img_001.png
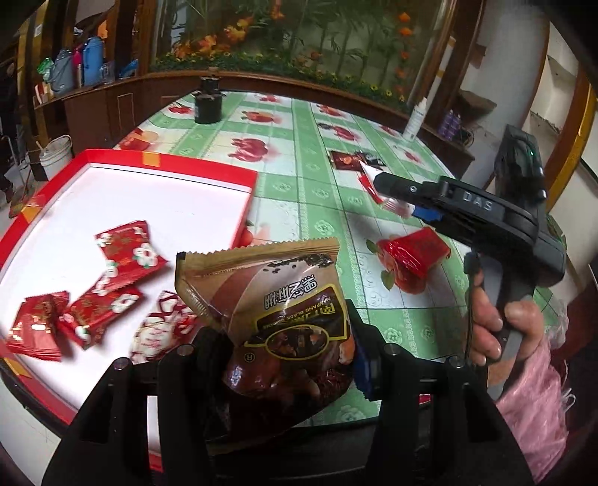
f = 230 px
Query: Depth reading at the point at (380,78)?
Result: Around 1125 mm.
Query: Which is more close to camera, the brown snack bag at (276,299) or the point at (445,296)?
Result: the brown snack bag at (276,299)
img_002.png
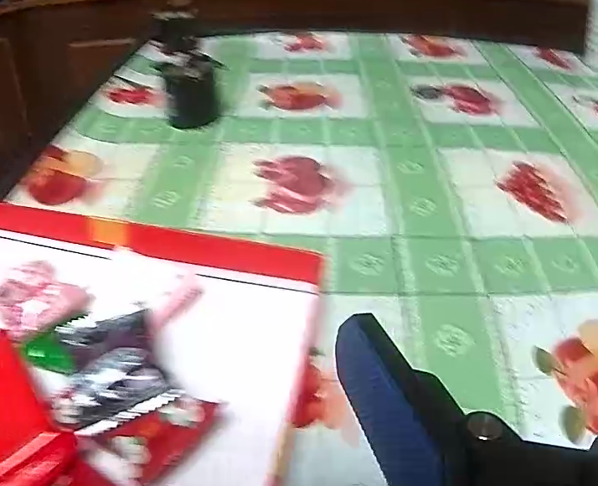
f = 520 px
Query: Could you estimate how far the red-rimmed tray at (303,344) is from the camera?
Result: It's about 269 mm away.
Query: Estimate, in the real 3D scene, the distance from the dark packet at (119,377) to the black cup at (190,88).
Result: About 342 mm, straight-line.
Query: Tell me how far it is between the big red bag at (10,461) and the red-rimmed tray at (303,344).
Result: approx 154 mm
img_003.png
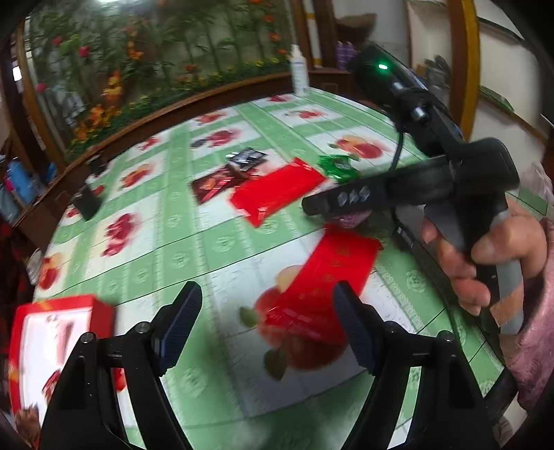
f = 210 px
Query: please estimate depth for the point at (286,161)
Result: I'd estimate 304 mm.
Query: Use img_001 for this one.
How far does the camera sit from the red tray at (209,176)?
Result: Maybe 238 mm.
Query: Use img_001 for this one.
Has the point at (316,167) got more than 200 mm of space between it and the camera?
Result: Yes
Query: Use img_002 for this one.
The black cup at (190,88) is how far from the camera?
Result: It's roughly 472 mm from the lens.
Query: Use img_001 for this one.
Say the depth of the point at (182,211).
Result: Estimated at 208 mm.
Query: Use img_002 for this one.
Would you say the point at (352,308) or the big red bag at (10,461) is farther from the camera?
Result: The point at (352,308) is deeper.
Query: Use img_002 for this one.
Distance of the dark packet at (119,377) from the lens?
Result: It's roughly 201 mm from the lens.
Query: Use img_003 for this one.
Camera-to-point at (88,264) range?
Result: Somewhere near 233 mm.
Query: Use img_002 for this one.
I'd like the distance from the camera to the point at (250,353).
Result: Somewhere near 264 mm.
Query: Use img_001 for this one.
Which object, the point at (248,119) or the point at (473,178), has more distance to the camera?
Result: The point at (473,178) is further away.
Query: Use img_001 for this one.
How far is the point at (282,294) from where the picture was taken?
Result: Estimated at 90 mm.
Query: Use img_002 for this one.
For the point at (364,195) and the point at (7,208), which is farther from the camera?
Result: The point at (364,195) lies farther out.
